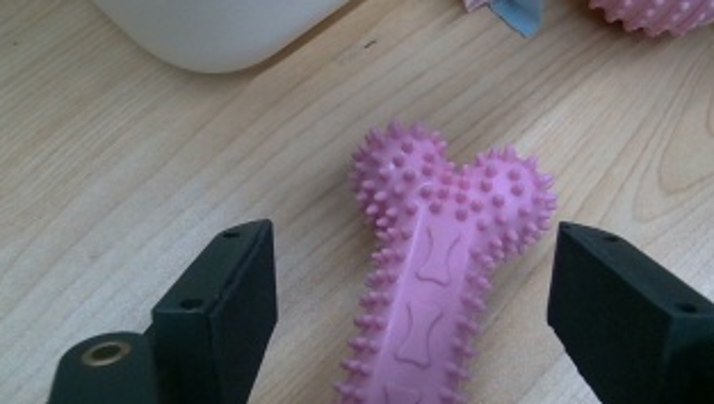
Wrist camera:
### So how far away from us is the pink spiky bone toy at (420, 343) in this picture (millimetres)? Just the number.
114

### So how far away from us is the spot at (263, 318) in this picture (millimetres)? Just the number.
95

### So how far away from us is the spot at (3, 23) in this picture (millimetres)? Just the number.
183

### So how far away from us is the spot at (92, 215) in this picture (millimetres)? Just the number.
157

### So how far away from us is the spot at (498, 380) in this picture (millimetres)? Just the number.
140

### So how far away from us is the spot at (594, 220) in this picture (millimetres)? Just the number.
158

